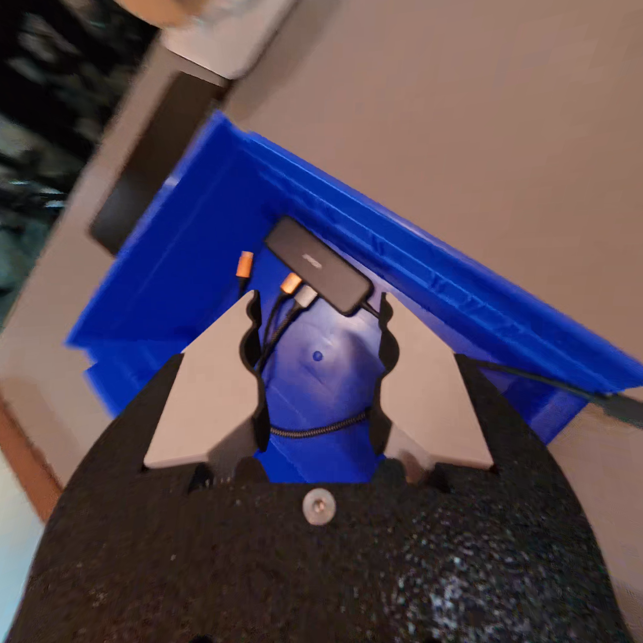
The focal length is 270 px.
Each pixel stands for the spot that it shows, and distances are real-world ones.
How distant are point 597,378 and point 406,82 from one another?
0.292 meters

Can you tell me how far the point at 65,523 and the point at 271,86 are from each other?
1.322ft

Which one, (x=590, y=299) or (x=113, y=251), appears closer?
(x=590, y=299)

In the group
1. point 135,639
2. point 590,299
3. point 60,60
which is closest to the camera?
point 135,639

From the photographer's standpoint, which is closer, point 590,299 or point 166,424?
point 166,424

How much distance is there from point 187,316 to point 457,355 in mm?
265

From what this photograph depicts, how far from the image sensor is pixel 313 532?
47 millimetres

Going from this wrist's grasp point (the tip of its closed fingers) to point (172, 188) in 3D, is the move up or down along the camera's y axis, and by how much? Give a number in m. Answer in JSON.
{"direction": "up", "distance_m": 0.083}

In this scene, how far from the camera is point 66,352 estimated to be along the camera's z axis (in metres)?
0.367

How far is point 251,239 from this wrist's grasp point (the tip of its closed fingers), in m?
0.160

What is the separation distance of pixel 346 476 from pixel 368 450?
31 millimetres

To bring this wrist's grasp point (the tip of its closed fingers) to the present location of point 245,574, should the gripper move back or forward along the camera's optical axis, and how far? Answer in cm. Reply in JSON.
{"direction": "back", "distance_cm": 11.1}

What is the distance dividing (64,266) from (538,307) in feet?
1.797

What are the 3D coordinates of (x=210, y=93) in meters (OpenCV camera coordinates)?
(-0.139, -0.286, 0.338)

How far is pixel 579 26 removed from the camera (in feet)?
0.711

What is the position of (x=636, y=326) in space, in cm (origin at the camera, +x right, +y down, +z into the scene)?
(21.5, 0.4, 18.4)

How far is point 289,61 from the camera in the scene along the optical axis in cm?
30.6

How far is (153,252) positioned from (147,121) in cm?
28.7

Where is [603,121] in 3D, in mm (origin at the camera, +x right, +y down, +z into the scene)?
(213, -152, 204)

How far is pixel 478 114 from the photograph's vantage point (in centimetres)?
23.4

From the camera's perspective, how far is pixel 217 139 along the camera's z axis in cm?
19.7

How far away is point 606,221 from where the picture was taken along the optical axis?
0.644 feet

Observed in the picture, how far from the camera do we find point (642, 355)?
182 mm

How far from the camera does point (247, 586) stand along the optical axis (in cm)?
4.1

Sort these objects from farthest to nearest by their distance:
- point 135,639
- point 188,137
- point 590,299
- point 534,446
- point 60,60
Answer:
1. point 60,60
2. point 188,137
3. point 590,299
4. point 534,446
5. point 135,639

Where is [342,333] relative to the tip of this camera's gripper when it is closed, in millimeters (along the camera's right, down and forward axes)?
(19, 26, 95)

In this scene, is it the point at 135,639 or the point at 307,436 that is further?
the point at 307,436
